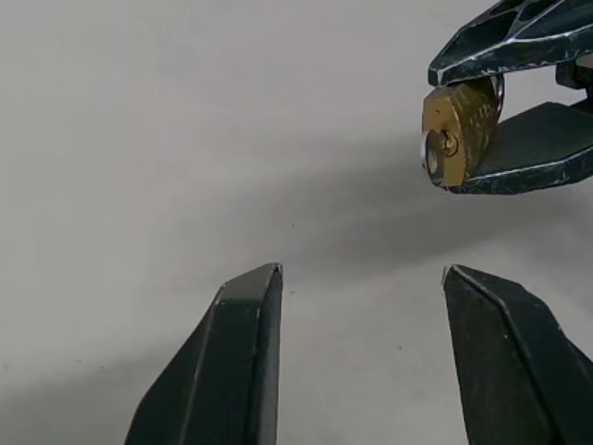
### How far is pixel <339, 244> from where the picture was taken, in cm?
22.7 centimeters

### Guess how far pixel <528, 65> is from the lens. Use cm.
12.6 centimeters

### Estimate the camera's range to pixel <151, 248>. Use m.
0.187 meters

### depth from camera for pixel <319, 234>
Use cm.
22.6 centimeters

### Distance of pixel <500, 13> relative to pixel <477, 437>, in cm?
9.8 centimeters

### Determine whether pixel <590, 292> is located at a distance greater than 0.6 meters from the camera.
no

